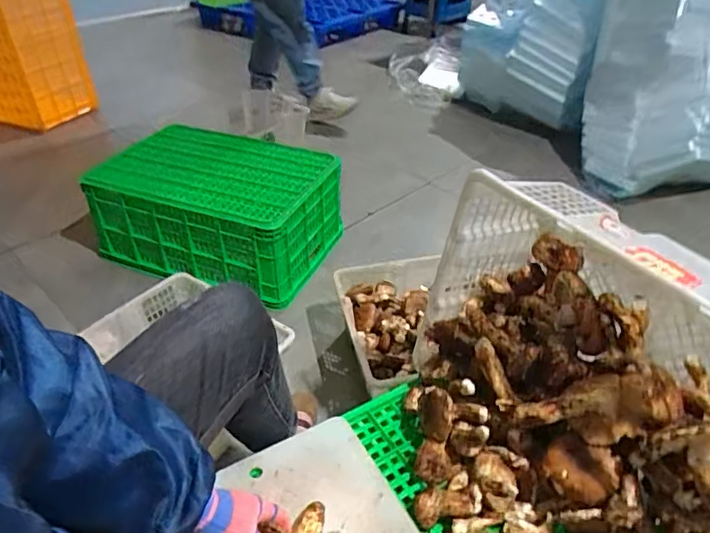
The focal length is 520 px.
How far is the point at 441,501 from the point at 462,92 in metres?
1.864

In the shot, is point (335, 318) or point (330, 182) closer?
point (335, 318)

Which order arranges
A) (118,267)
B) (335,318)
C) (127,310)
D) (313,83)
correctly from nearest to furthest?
(127,310), (335,318), (118,267), (313,83)

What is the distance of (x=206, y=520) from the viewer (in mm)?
520

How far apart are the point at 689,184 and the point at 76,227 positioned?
187.7 centimetres

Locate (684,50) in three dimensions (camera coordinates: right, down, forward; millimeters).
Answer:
(832, -544, 1320)

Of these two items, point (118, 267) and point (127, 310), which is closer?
point (127, 310)

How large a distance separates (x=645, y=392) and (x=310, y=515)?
1.334 ft

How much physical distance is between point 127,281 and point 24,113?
4.545ft

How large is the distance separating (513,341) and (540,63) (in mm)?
1501

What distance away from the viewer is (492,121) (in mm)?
2191

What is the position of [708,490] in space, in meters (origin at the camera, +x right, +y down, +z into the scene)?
(0.356, 0.225, 0.527)

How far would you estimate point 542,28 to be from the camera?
1739 millimetres

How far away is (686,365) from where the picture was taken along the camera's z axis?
0.634 m

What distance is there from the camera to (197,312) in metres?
0.609

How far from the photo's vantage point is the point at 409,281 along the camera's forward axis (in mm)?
1222

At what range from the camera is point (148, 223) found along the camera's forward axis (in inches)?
54.55

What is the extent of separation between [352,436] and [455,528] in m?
0.178

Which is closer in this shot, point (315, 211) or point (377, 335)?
point (377, 335)

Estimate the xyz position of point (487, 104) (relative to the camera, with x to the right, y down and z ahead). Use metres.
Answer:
(0.542, -0.662, 2.142)

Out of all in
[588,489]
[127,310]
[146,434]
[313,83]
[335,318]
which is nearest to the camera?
[146,434]

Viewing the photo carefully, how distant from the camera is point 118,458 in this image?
0.439 meters

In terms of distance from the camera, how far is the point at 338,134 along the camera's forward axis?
214.3 centimetres
